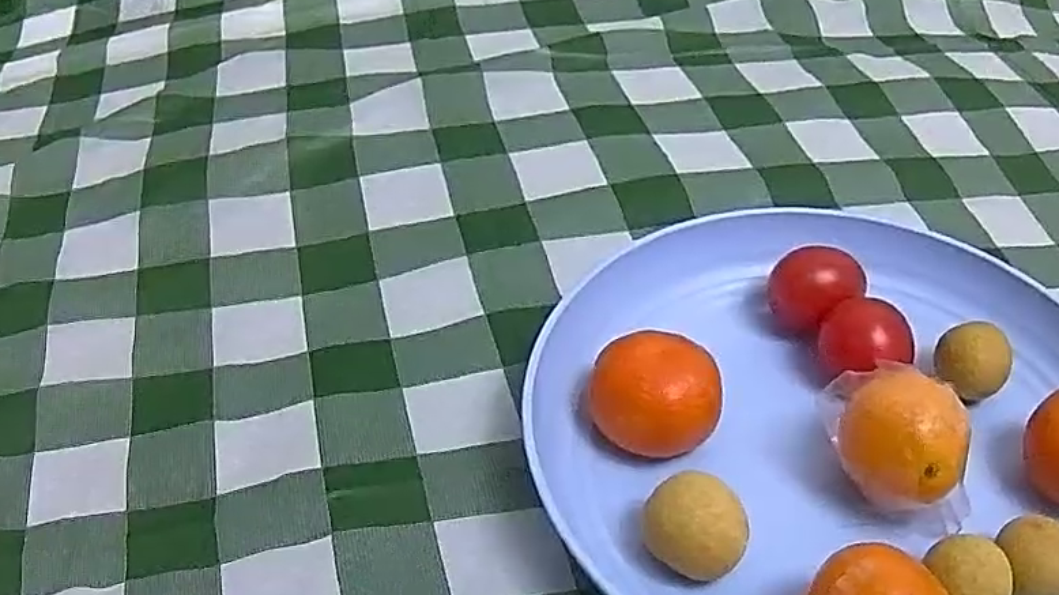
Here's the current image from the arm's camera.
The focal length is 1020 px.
<question>In the image, does the light blue plate at (698, 275) appear up or down from the orange at (652, 387)? Return JSON.</question>
<answer>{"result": "up"}</answer>
<question>Is the 7 cm opening of the gripper wide enough for the orange at (652, 387)? Return JSON.</question>
<answer>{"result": true}</answer>
